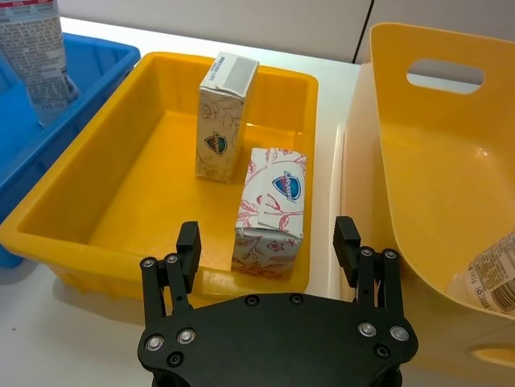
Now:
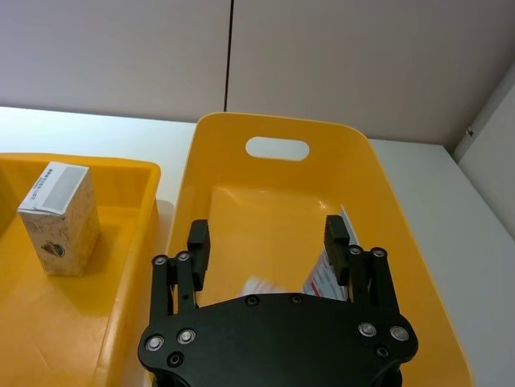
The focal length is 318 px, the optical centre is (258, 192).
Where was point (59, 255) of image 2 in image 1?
[219, 152]
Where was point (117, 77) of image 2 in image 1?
[255, 0]
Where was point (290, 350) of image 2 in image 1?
on the gripper
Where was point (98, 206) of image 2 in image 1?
hidden
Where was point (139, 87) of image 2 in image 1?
[275, 13]
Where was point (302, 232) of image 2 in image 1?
[458, 178]
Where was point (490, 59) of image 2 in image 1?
out of view
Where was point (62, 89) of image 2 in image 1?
[196, 13]
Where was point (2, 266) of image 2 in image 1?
[154, 164]
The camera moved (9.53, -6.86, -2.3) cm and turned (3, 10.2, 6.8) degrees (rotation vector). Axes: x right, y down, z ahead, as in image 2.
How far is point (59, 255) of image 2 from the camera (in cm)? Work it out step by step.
Same point in image 1: (219, 152)
Lens distortion: small
With the camera's turn undone = (219, 152) rotated by (-3, -10.2, -6.8) degrees = (156, 176)
Parallax in x = 156 - 59 = 97 px
Pixels from centre = 156 - 258 = -102 px
Depth = (focal length × move right - pixels from centre × move ahead) / parallax = (318 × 9.53 - (-102) × (-2.3)) / 97 = (3030.54 - 234.6) / 97 = 2795.94 / 97 = 28.8 cm
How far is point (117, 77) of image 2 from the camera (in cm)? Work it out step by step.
Same point in image 1: (255, 0)
Lens distortion: small
With the camera's turn undone = (255, 0) rotated by (-3, -10.2, -6.8) degrees = (177, 23)
Parallax in x = 177 - 117 = 60 px
Pixels from centre = 177 - 258 = -81 px
Depth = (focal length × move right - pixels from centre × move ahead) / parallax = (318 × 9.53 - (-81) × (-2.3)) / 60 = (3030.54 - 186.3) / 60 = 2844.24 / 60 = 47.4 cm
